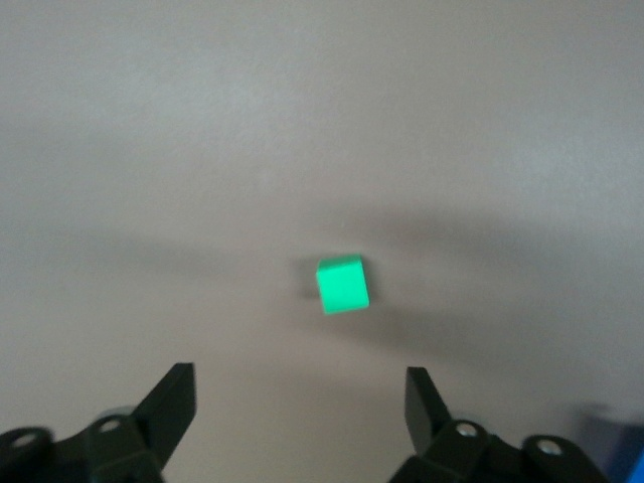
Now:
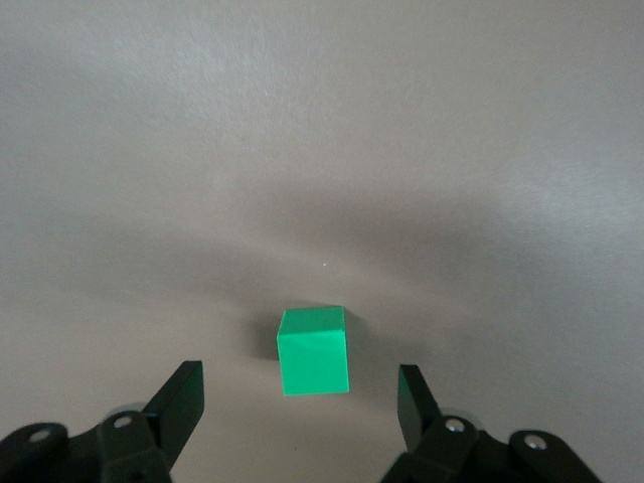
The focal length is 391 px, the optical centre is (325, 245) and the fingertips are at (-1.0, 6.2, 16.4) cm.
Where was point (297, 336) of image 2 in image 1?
[330, 271]
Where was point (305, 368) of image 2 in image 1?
[339, 291]
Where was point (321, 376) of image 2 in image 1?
[350, 295]
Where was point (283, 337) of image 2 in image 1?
[320, 273]
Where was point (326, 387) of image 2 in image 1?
[353, 304]
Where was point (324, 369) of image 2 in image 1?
[352, 290]
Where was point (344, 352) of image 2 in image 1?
[364, 277]
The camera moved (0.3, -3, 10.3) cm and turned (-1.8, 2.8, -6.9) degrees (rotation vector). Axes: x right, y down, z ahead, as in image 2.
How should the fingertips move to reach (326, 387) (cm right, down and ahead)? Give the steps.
In image 1: (353, 304)
Lens distortion: small
Corrected for the turn = (353, 304) rotated by (1.8, -2.8, 6.9) degrees = (327, 293)
Shift in y = 293 - 387 = -94 px
Pixels from centre = 293 - 245 = 48 px
Depth = (focal length * move down - pixels from centre * move ahead) / shift = (391 * (-3) - 48 * 10.3) / (-94) = (-1173 - 494.4) / (-94) = -1667.4 / (-94) = 17.7 cm
Right of the camera = (x - centre x) * depth / focal length = (326 - 325) * 17.7 / 391 = 0.0 cm
Down from the camera = (y - centre y) * depth / focal length = (387 - 245) * 17.7 / 391 = 6.4 cm
From the fingertips = (right, down, depth) - fingertips = (0.0, 6.4, 17.7) - (-1.0, 6.2, 16.4) = (1.0, 0.2, 1.3) cm
Between the fingers? maybe
